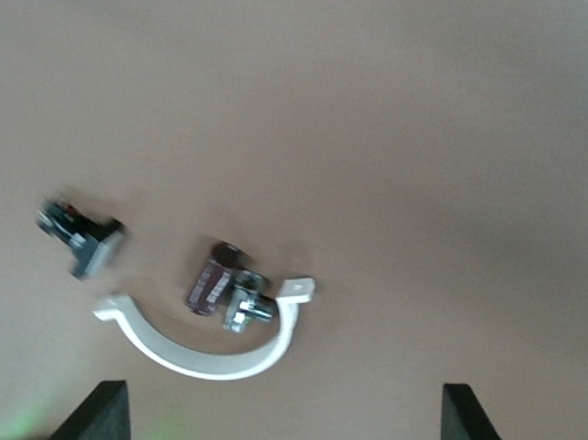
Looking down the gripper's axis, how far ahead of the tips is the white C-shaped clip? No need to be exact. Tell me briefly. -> 27 cm or so.
